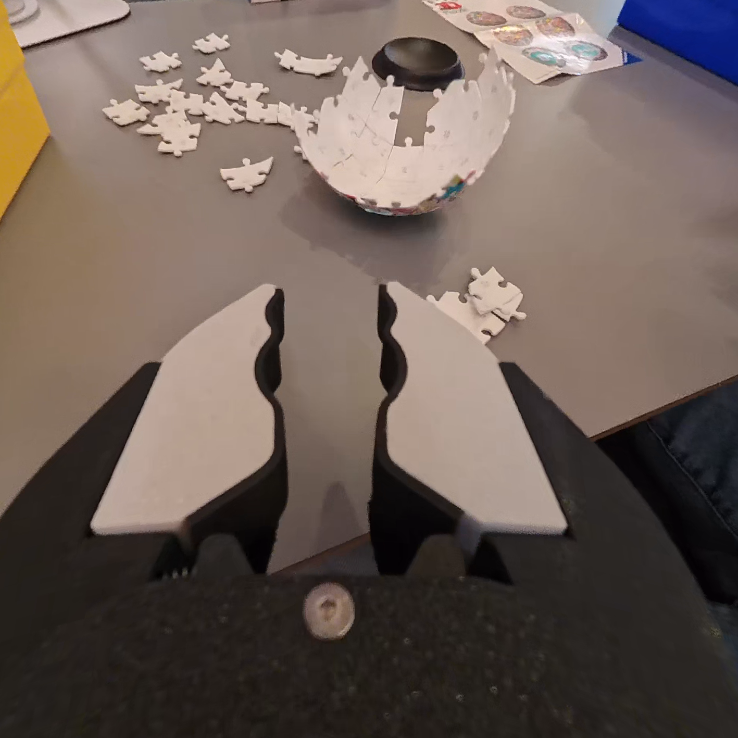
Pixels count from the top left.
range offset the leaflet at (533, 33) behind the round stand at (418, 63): 3 inches
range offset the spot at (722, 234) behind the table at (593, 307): 2 inches
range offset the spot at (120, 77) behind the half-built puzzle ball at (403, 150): 2 inches
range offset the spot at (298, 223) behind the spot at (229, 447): 8 inches
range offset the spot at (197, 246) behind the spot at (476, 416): 7 inches
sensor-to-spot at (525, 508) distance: 3 inches
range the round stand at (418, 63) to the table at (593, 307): 11 inches
